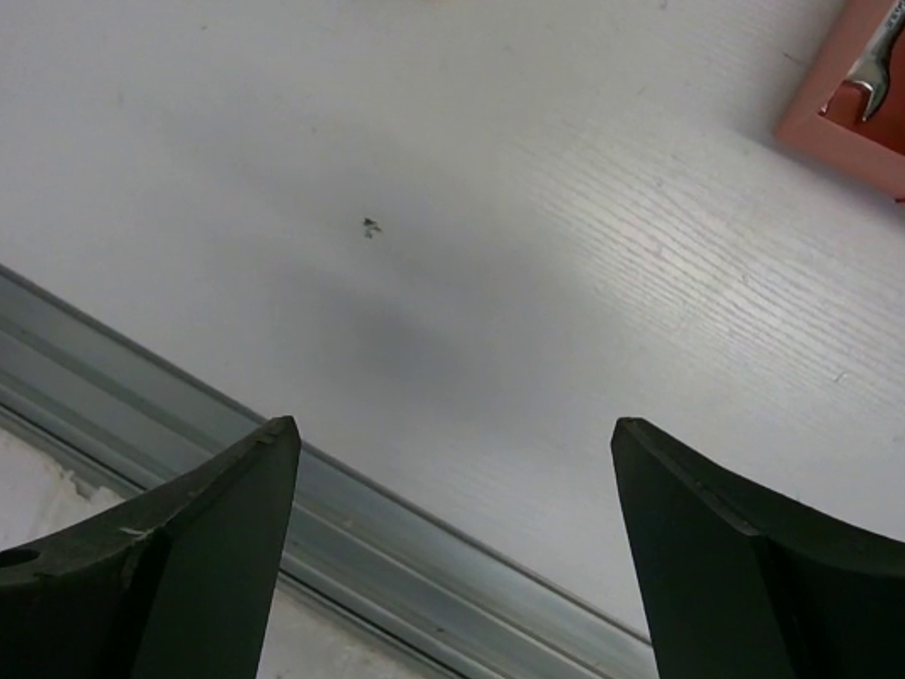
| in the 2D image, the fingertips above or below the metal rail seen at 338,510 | above |
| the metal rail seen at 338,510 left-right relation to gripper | left |
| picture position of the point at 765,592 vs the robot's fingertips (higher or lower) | lower |
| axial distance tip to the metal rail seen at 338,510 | 80 mm |
